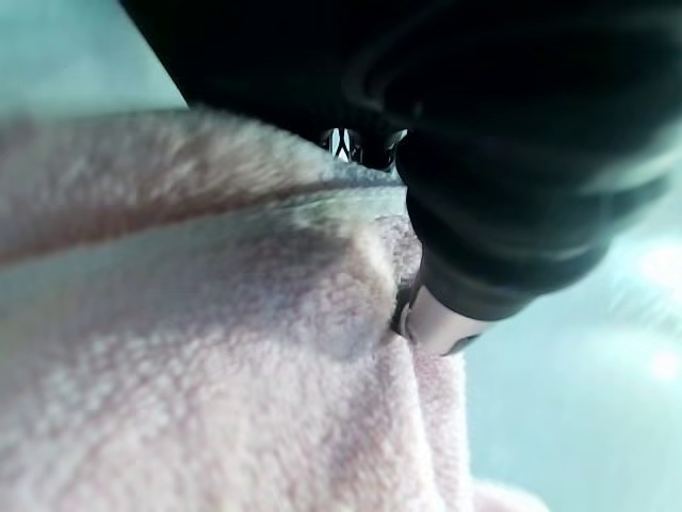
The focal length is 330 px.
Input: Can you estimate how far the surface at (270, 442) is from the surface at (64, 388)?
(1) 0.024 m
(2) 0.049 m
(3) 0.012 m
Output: (2)
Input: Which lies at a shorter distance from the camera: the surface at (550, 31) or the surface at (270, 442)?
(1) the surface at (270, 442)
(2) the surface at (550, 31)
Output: (2)
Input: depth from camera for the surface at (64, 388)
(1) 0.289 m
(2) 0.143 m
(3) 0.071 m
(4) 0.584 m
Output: (3)
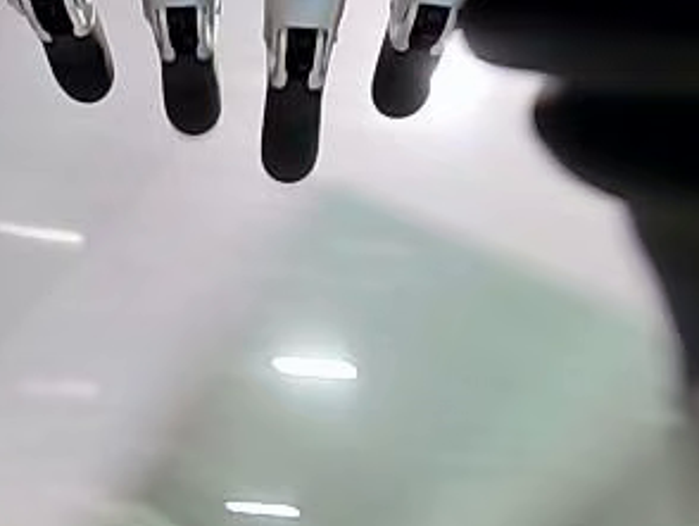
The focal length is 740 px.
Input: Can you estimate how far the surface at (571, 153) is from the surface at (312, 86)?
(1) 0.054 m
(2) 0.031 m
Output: (1)
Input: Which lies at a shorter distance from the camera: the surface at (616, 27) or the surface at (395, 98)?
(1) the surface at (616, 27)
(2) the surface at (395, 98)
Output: (1)
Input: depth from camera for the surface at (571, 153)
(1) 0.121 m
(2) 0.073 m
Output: (1)
